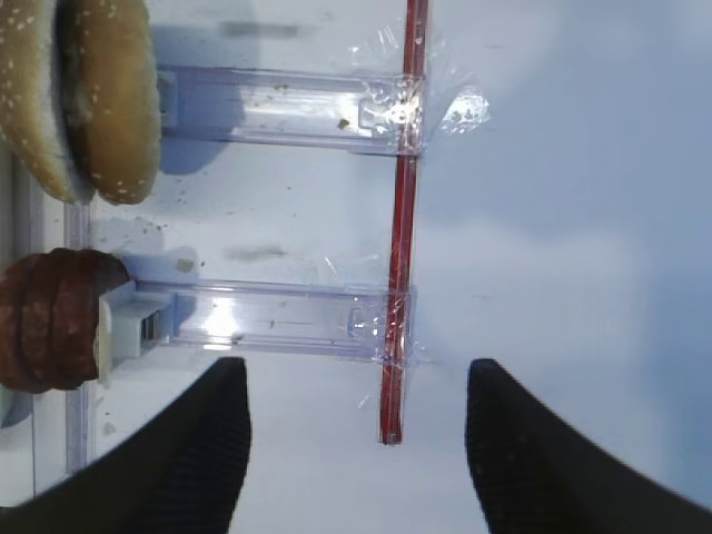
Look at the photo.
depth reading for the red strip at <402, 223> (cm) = 27.8
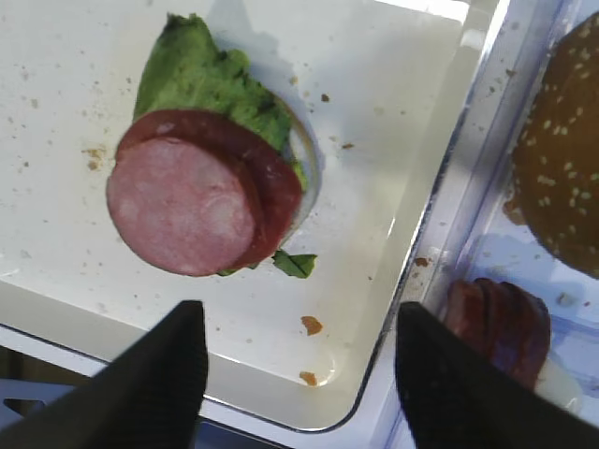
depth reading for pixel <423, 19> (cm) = 19.7
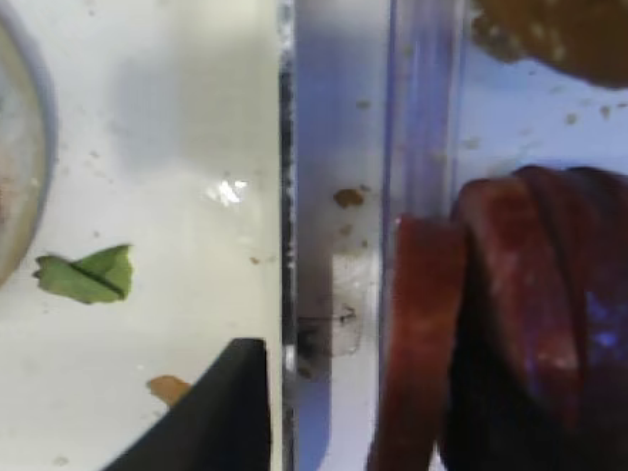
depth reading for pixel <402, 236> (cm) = 11.7
